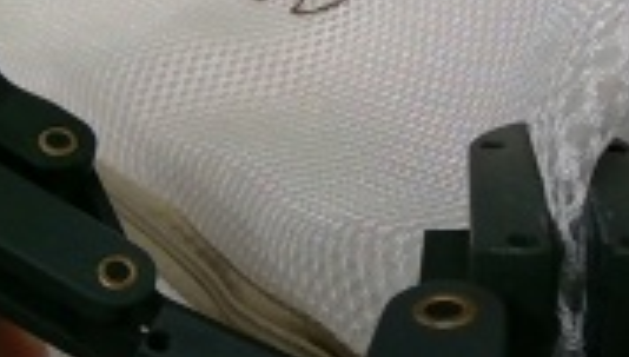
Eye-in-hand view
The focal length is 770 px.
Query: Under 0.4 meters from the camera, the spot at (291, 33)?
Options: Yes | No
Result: Yes
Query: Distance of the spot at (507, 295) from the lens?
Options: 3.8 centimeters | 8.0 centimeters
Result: 8.0 centimeters
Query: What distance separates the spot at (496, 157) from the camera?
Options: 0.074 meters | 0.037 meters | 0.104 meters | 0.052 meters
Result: 0.104 meters
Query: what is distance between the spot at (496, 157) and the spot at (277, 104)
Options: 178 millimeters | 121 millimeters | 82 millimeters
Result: 121 millimeters
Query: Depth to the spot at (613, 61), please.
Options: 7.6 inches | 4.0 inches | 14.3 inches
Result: 4.0 inches
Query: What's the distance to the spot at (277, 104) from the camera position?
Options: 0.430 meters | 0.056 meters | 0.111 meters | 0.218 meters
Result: 0.218 meters
